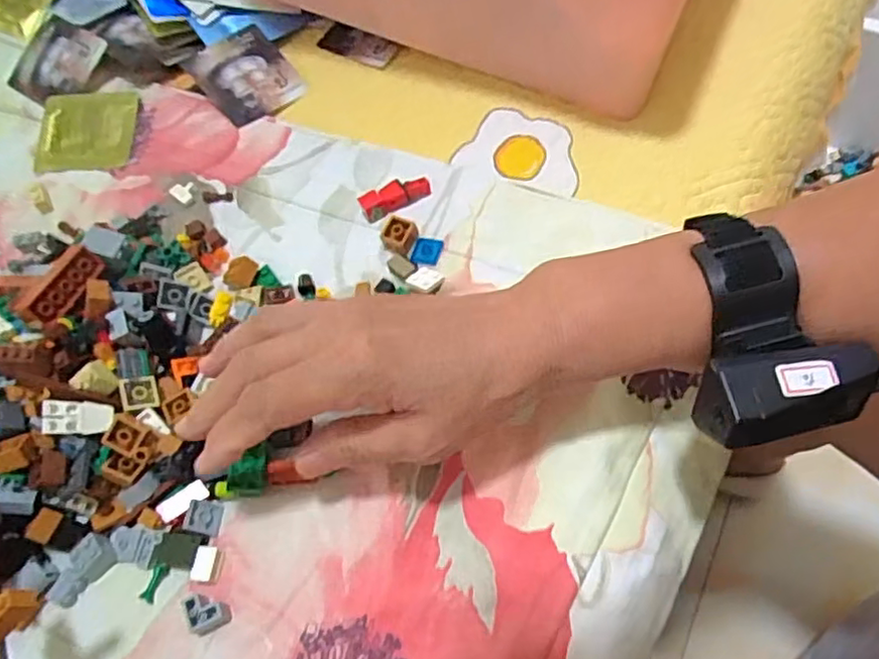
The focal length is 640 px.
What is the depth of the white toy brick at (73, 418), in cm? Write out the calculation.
Edge pixels: (40, 417), (114, 419)
Actual size ≈ 3.6 cm
Apparent size = √((114 - 40)² + (419 - 417)²) = 74 px
Distance from the camera = focal length × actual size / apparent size = 640 × 3.6 / 74 = 31.1 cm
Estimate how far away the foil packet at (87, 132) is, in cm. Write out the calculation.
Edge pixels: (39, 131), (137, 131)
Actual size ≈ 6.5 cm
Apparent size = 137 - 39 = 98 px
Distance from the camera = focal length × actual size / apparent size = 640 × 6.5 / 98 = 42.4 cm
